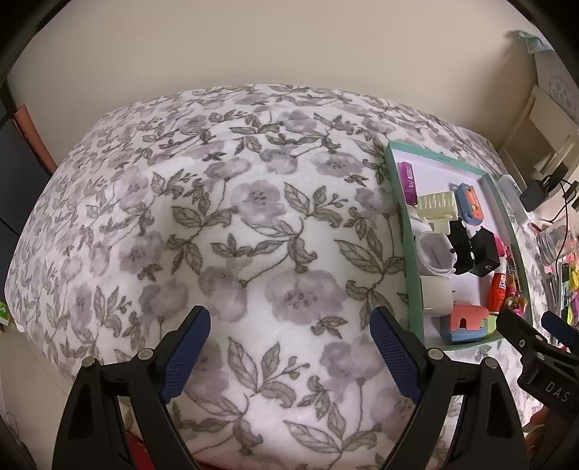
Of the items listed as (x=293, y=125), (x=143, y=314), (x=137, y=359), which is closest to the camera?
(x=137, y=359)

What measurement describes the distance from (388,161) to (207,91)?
0.472 metres

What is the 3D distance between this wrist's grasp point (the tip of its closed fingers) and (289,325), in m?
0.082

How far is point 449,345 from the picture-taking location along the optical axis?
17.8cm

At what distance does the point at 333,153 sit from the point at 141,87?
0.641m

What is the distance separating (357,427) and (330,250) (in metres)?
0.190

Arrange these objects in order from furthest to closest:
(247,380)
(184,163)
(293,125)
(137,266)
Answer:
(293,125)
(184,163)
(137,266)
(247,380)

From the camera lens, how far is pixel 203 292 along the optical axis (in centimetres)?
21.7

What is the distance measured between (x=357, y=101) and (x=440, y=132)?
20.3cm

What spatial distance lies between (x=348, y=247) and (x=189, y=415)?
24.7cm

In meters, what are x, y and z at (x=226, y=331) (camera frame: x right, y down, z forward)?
(-0.060, 0.080, 0.200)

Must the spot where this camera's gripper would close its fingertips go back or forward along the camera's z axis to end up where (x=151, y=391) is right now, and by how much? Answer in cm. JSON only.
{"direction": "back", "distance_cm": 8.0}

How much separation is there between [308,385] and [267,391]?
0.038m

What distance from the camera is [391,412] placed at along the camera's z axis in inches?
6.21

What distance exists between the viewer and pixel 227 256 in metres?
0.235

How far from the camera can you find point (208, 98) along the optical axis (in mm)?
414

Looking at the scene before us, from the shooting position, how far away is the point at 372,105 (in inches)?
15.43

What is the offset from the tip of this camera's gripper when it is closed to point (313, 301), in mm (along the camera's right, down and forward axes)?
(25, 17, 84)

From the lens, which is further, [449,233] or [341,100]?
[341,100]

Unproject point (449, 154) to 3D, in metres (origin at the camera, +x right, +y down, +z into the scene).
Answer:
(0.321, -0.188, 0.331)

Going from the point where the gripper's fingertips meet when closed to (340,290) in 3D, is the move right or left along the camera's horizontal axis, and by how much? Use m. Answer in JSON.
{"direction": "right", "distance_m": 0.053}

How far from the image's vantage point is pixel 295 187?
278 mm

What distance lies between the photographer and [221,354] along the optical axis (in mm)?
189

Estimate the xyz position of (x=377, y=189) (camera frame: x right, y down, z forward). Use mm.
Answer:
(122, -81, 279)

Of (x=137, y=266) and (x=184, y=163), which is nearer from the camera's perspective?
(x=137, y=266)

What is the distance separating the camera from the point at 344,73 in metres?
0.396

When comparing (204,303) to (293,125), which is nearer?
(204,303)
